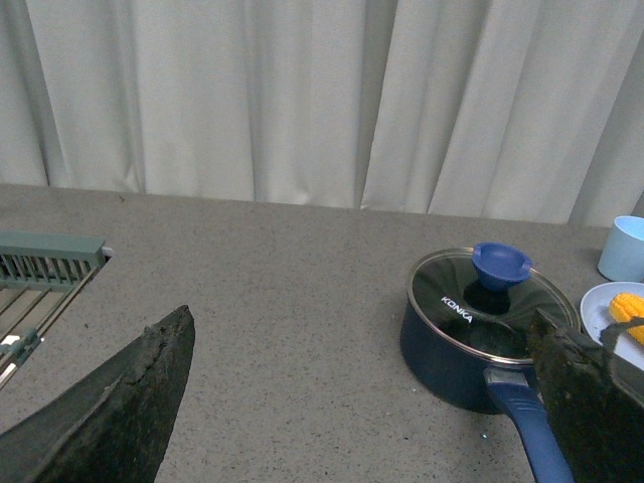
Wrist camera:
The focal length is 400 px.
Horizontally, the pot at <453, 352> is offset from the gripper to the right.
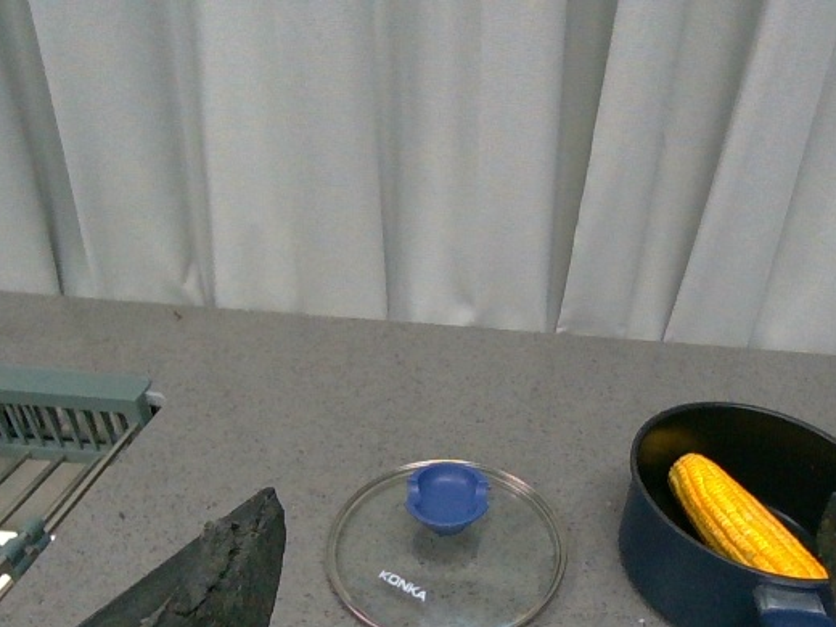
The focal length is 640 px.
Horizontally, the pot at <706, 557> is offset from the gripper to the right.
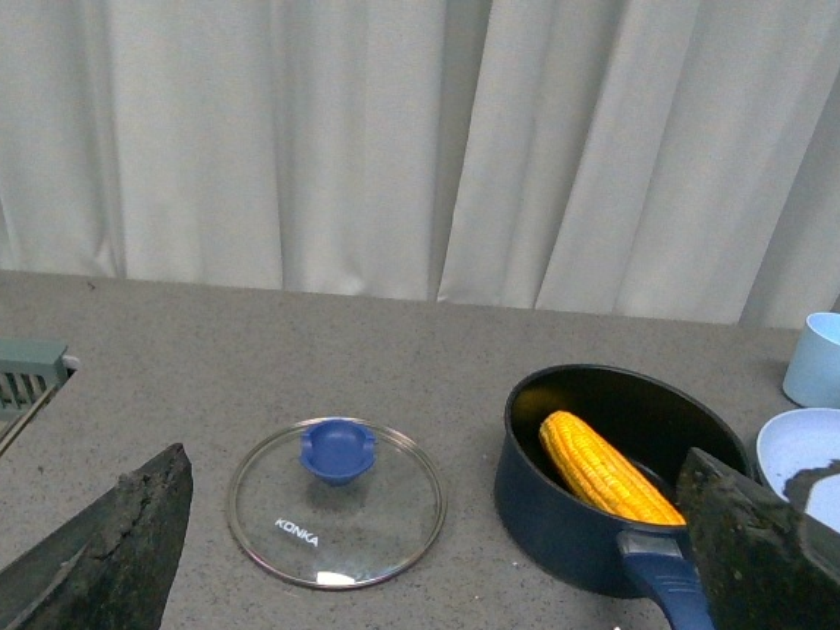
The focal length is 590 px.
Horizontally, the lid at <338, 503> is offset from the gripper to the left.
